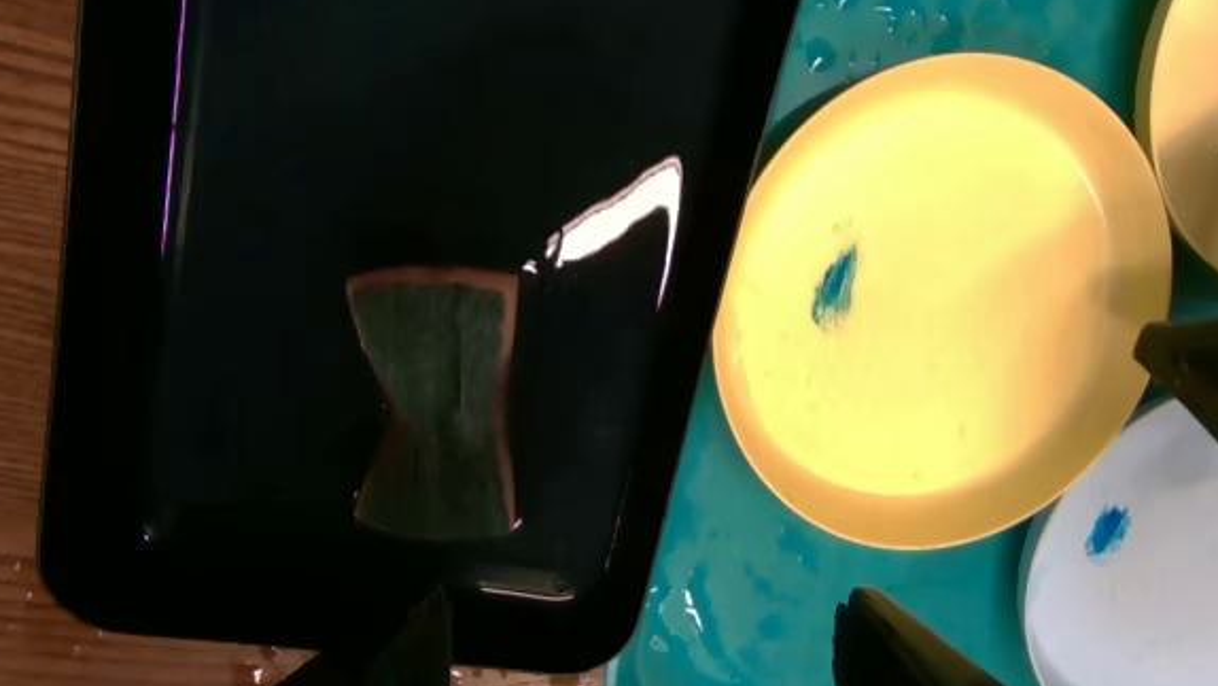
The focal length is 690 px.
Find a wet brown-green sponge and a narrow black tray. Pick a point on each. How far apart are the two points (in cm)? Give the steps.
Wet brown-green sponge: at (436, 404), depth: about 22.9 cm
Narrow black tray: at (285, 160), depth: about 22.6 cm
Gap across the image: about 9.5 cm
Depth gap = 22.9 - 22.6 = 0.3 cm
Straight-line distance = sqrt(gap across the image^2 + depth gap^2) = sqrt(9.5^2 + 0.3^2) = 9.5 cm
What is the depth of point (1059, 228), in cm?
27.1
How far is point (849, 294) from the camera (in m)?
0.27
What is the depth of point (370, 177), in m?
0.23
